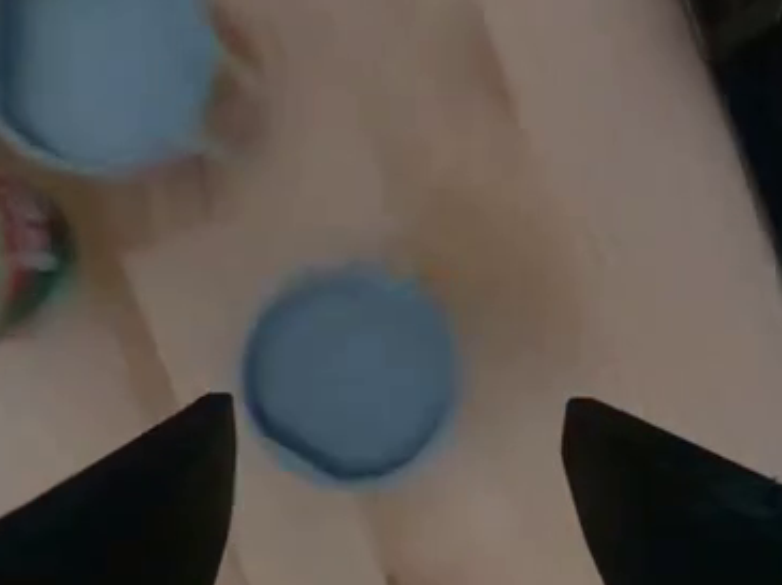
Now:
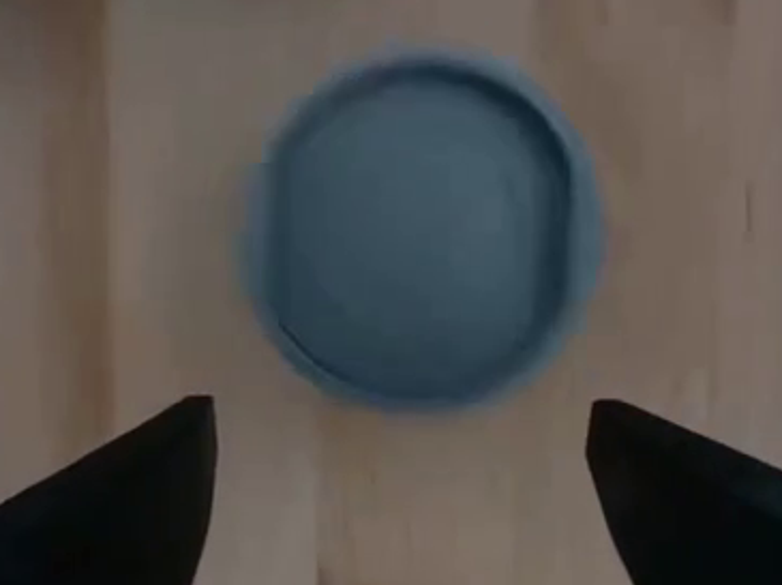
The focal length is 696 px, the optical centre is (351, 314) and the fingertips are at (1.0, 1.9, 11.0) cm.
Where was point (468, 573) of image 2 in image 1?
[485, 549]
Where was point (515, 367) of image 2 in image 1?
[432, 429]
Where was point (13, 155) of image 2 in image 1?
[112, 388]
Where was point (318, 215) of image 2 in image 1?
[282, 380]
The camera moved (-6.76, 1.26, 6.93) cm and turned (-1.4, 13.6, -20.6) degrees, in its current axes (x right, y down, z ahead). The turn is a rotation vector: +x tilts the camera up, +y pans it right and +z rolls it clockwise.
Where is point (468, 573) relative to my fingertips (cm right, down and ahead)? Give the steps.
Same point in image 1: (485, 549)
Lens distortion: small
Corrected for the turn = (485, 549) rotated by (1.4, -13.6, 20.6) degrees = (234, 532)
Parallax in x = 234 − 468 = -234 px
Pixels from centre = 234 − 351 = -117 px
Depth = (focal length × move right − pixels from centre × move ahead) ÷ parallax = (696 × (-6.76) − (-117) × 6.93) ÷ (-234) = (-4704.96 − (-810.81)) ÷ (-234) = -3894.15 ÷ (-234) = 16.6 cm
Right of the camera = (x − centre x) × depth ÷ focal length = (468 − 351) × 16.6 ÷ 696 = 2.8 cm
Down from the camera = (y − centre y) × depth ÷ focal length = (573 − 314) × 16.6 ÷ 696 = 6.2 cm
From the fingertips = (right, down, depth) − fingertips = (2.8, 6.2, 16.6) − (1.0, 1.9, 11.0) = (1.8, 4.3, 5.6) cm
Would closing now pinch that exact spot? no
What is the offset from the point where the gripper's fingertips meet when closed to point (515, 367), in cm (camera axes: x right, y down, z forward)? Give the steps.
Same point in image 1: (432, 429)
Lens distortion: small
Corrected for the turn = (432, 429) rotated by (1.4, -13.6, 20.6) degrees = (227, 404)
Parallax in x = 227 − 515 = -288 px
Pixels from centre = 227 − 351 = -124 px
Depth = (focal length × move right − pixels from centre × move ahead) ÷ parallax = (696 × (-6.76) − (-124) × 6.93) ÷ (-288) = (-4704.96 − (-859.32)) ÷ (-288) = -3845.64 ÷ (-288) = 13.4 cm
Right of the camera = (x − centre x) × depth ÷ focal length = (515 − 351) × 13.4 ÷ 696 = 3.2 cm
Down from the camera = (y − centre y) × depth ÷ focal length = (367 − 314) × 13.4 ÷ 696 = 1.0 cm
From the fingertips = (right, down, depth) − fingertips = (3.2, 1.0, 13.4) − (1.0, 1.9, 11.0) = (2.2, -0.9, 2.4) cm
Would closing now pinch that exact spot? no
